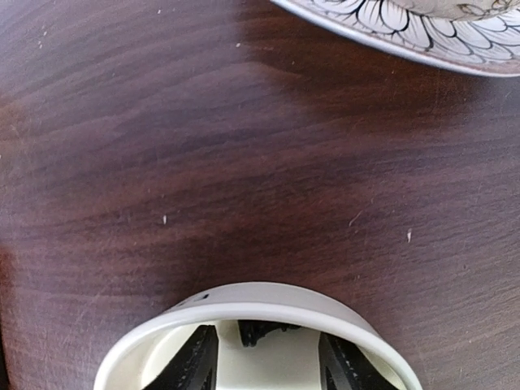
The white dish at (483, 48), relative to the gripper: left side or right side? Right
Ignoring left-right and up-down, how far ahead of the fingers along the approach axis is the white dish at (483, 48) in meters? Roughly 0.054 m
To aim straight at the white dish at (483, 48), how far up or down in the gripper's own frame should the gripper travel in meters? Up 0.116 m
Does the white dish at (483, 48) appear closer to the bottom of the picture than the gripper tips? No
